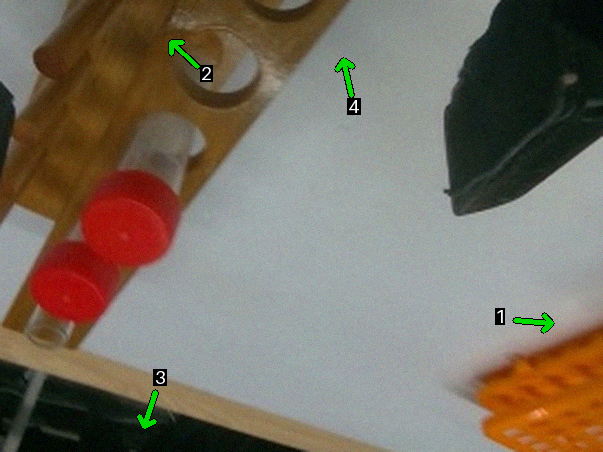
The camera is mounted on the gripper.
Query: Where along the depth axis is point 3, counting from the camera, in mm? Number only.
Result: 1940
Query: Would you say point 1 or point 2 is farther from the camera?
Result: point 1
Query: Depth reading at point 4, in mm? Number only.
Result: 215
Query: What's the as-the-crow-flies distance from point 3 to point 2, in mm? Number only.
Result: 2107
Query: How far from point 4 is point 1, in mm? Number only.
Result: 267
